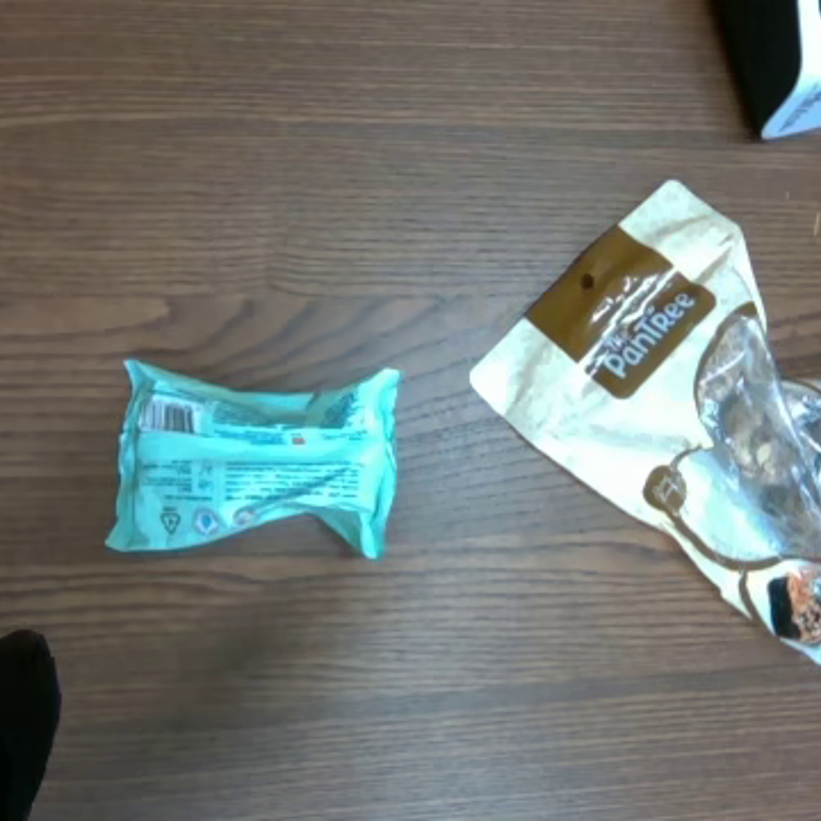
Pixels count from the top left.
1. Work out how far the gripper fingertips are from the teal packet at pixel <238, 459>. No need to be exact.
24 cm
